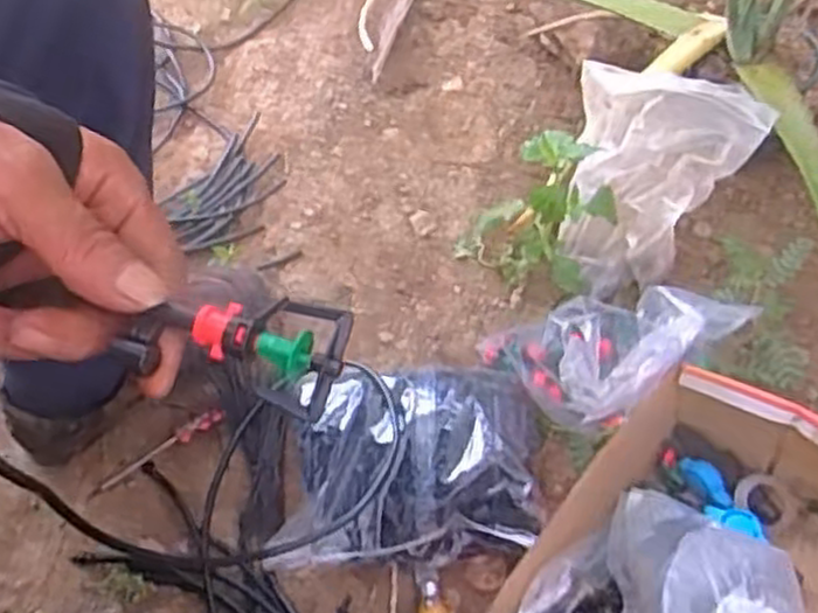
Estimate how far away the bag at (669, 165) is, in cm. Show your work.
Opposite edges: (605, 63), (605, 298)
Real size ≈ 22.4 cm
Size in the image = 298 − 63 = 235 px
Focal length ≈ 860 px
Distance = focal length × real size / size in the image = 860 × 22.4 / 235 = 82.0 cm
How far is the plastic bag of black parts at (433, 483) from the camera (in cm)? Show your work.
Opposite edges: (270, 538), (534, 537)
Real size ≈ 21.3 cm
Size in the image = √((534 − 270)² + (538 − 537)²) = 264 px
Distance = focal length × real size / size in the image = 860 × 21.3 / 264 = 69.4 cm
